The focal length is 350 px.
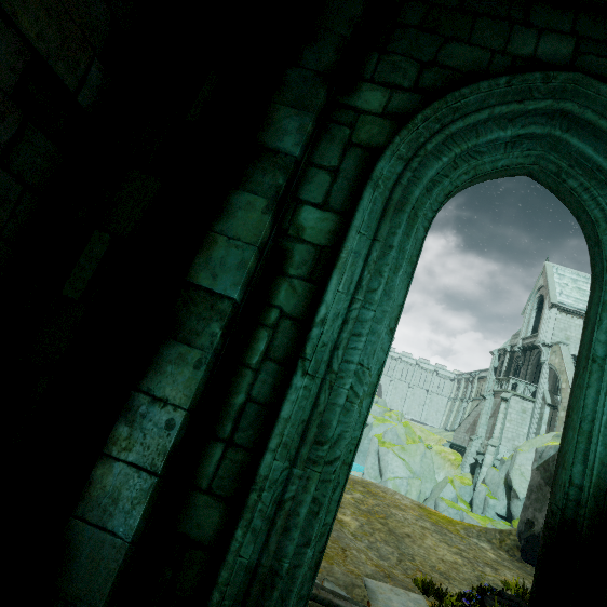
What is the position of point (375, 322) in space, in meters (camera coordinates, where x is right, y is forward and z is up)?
(0.50, 2.37, -0.13)

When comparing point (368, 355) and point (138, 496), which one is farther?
point (368, 355)

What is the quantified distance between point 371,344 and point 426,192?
48.7 inches

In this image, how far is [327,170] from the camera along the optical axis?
8.01ft

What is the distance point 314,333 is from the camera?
2.09 meters

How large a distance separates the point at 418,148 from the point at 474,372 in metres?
65.4

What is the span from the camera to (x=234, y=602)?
181 cm

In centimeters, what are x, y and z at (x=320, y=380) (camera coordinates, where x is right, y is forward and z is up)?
(10, 210, -47)

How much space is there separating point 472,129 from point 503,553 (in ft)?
42.2

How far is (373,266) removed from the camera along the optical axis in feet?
7.37

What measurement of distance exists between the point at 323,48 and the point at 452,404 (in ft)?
235

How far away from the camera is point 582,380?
228 centimetres

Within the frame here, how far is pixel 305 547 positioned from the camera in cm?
204

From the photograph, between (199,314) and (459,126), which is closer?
(199,314)

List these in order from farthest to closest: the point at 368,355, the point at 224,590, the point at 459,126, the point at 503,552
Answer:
1. the point at 503,552
2. the point at 459,126
3. the point at 368,355
4. the point at 224,590

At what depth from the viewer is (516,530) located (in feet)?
36.7

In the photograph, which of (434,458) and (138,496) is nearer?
(138,496)

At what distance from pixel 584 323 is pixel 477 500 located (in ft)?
105

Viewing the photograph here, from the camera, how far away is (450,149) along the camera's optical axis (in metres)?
2.59

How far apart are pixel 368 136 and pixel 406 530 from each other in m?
10.5

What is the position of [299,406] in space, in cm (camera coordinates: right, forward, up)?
(-2, 202, -61)

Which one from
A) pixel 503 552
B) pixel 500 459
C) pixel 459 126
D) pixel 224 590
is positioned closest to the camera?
pixel 224 590

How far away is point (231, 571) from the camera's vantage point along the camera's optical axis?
1.81 metres
